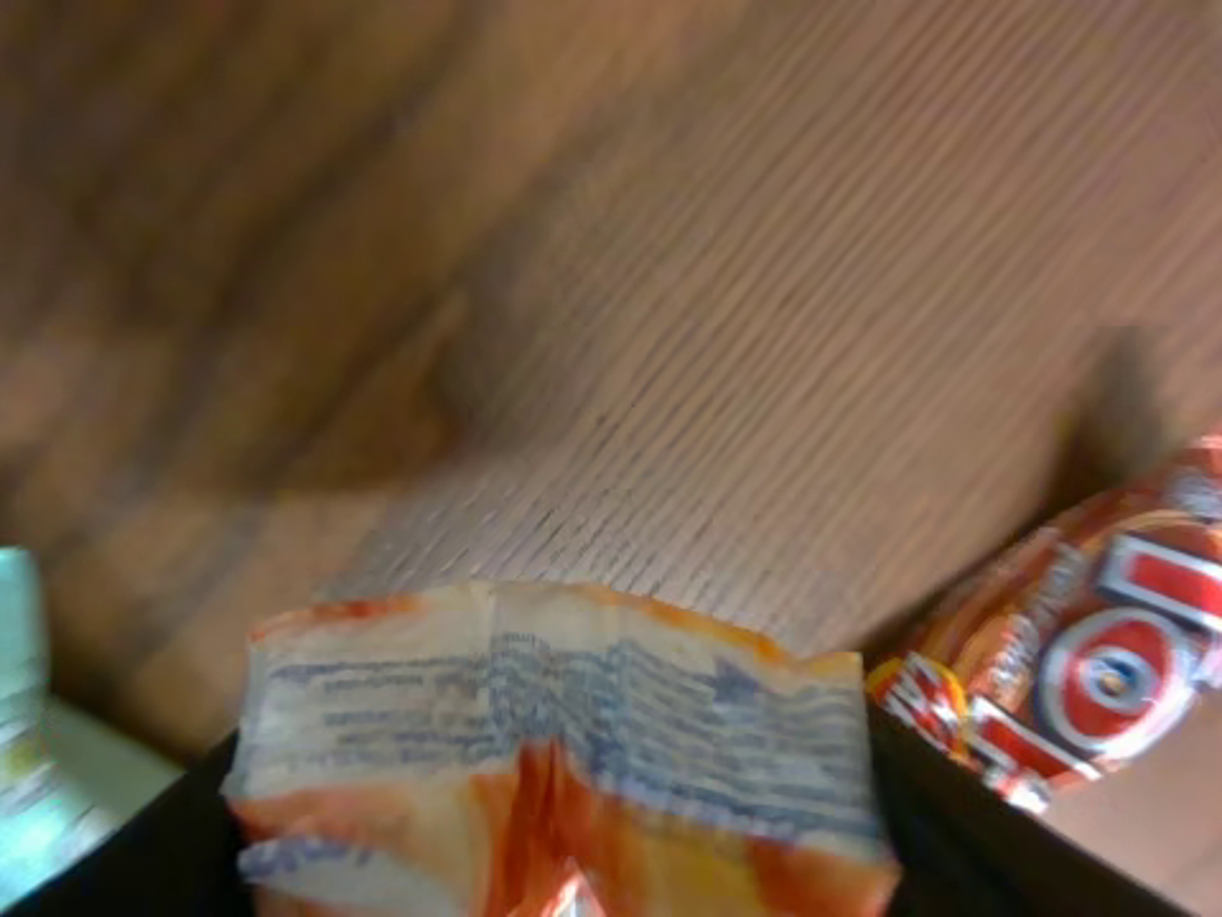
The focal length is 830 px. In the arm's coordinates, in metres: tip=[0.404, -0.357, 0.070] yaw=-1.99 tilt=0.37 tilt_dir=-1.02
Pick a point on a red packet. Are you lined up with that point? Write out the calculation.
Red packet: at (1078, 645)
Going straight down, the gripper lands at: (540, 758)
Offset right in the image ≈ 0.130 m
Offset up in the image ≈ -0.017 m, ignoring height (the point only appears above the landing spot because of the viewpoint)
Image right, in the arm's axes = (cos(yaw), sin(yaw)) = (cos(-1.99), sin(-1.99)) = (-0.407, -0.913)
Image up, in the arm's axes = (-sin(yaw), cos(yaw)) = (0.913, -0.407)
Move = offset right · image right + offset up · image up = 0.130 · (-0.407, -0.913) + (-0.017) · (0.913, -0.407) = (-0.068, -0.112) m
Target = tip + move = (0.404, -0.357) + (-0.068, -0.112) = (0.336, -0.469) m
Length of the move = √((-0.068)² + (-0.112)²) = 0.131 m
Lined up (within 0.02 m)? 0.131 ≥ 0.02, so no
